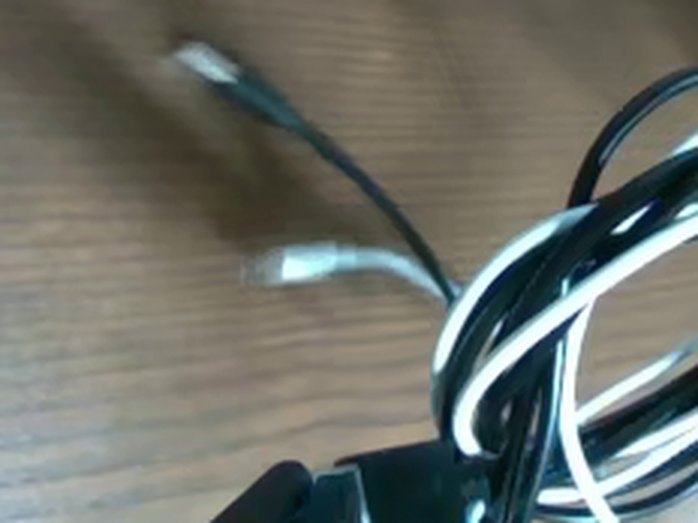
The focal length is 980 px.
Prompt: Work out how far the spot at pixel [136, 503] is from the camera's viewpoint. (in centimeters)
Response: It's roughly 25.1 centimeters from the lens.

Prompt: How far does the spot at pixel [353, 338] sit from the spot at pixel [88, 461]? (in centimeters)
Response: Roughly 7.6 centimeters in a straight line.

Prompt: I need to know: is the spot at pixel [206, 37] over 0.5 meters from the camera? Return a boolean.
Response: False

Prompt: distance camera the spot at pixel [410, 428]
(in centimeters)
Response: Close to 29.3 centimeters.

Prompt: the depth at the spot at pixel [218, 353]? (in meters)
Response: Depth: 0.262 meters.

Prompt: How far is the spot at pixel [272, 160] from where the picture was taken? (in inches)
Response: It's roughly 10.6 inches from the lens.

